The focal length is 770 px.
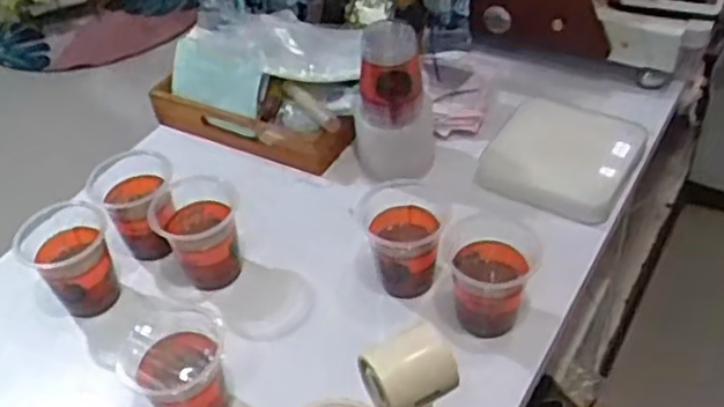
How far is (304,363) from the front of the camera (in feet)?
2.566

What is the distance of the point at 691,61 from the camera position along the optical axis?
0.983m

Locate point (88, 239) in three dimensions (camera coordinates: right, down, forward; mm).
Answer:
(-287, 38, 809)

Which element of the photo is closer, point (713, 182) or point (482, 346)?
point (482, 346)

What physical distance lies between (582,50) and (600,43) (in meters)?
0.027

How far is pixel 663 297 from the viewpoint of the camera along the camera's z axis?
189.6 centimetres

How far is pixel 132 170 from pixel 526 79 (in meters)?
0.524

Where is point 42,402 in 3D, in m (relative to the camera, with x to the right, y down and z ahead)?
(-0.327, 0.204, 0.786)

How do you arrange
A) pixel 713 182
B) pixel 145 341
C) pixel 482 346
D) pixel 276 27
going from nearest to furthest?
pixel 145 341 < pixel 482 346 < pixel 276 27 < pixel 713 182

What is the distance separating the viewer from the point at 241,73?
928 mm

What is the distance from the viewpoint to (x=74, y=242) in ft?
2.640

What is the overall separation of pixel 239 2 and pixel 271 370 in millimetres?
512

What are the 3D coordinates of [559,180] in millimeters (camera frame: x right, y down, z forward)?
(223, -25, 870)

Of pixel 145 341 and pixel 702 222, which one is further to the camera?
pixel 702 222

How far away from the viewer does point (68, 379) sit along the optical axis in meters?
0.810

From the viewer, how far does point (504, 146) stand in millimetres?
894

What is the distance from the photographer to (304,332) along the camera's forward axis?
0.778m

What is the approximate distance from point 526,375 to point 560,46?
0.480 m

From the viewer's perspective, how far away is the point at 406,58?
810 mm

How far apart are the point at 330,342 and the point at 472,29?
18.89 inches

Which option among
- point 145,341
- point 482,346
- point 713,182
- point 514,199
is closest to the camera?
point 145,341

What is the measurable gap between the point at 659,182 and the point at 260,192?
4.279 ft

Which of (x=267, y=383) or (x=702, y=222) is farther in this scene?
(x=702, y=222)
